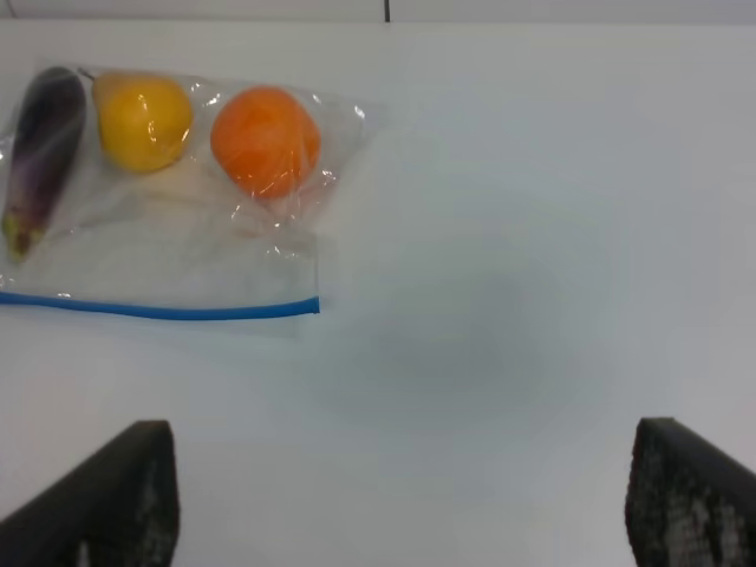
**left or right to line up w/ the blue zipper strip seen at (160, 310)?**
Left.

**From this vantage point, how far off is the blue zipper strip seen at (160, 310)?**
462 mm.

